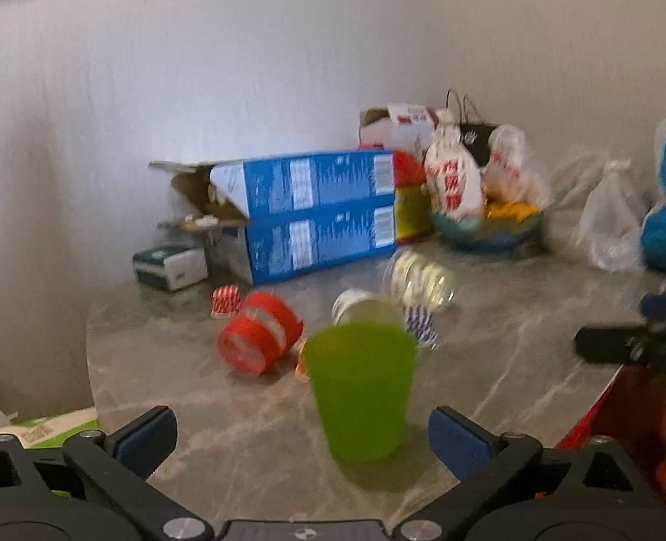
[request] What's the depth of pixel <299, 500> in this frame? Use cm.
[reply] The camera is 22.7 cm from pixel <299, 500>.
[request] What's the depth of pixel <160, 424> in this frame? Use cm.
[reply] The camera is 11.1 cm from pixel <160, 424>.
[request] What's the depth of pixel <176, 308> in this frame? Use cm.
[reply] The camera is 59.7 cm from pixel <176, 308>.
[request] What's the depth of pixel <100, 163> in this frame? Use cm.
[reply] The camera is 68.1 cm from pixel <100, 163>.
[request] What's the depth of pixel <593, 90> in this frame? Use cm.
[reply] The camera is 82.7 cm from pixel <593, 90>.
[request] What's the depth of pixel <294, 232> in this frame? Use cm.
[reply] The camera is 66.9 cm from pixel <294, 232>.
